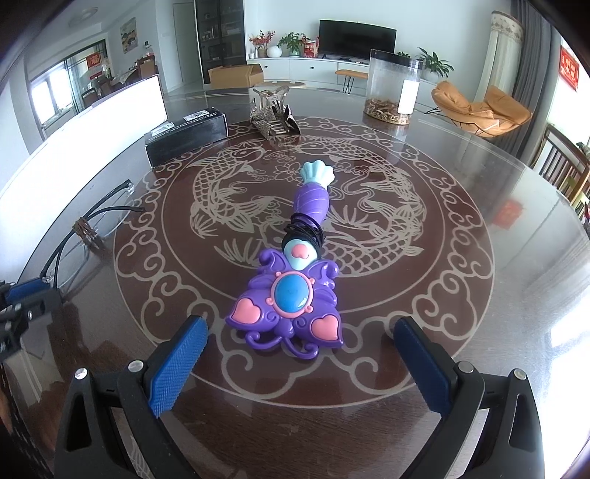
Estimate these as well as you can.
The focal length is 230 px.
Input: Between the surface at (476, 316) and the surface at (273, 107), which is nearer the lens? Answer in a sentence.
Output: Checking the surface at (273, 107) against the surface at (476, 316), the one with less depth is the surface at (476, 316).
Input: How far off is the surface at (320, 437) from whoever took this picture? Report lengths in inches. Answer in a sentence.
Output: In camera coordinates, the surface at (320, 437) has a depth of 3.1 in.
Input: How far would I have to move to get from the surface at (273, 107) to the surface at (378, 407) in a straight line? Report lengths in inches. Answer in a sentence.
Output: A straight line from the surface at (273, 107) to the surface at (378, 407) would be 11.8 in long.
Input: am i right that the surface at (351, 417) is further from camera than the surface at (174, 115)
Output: nope
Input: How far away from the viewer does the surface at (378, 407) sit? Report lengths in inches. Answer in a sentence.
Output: The photo places the surface at (378, 407) at a depth of 3.4 in.
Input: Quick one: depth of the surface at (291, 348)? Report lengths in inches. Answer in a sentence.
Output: The surface at (291, 348) appears at a camera distance of 3.9 in.
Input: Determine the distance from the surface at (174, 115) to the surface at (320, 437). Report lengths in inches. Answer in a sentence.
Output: distance from the surface at (174, 115) to the surface at (320, 437) is roughly 20.0 in
